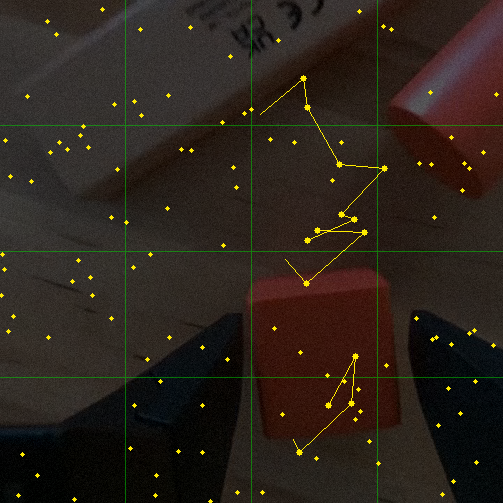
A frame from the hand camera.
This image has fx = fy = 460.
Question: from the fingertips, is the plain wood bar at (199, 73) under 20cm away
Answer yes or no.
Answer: Yes

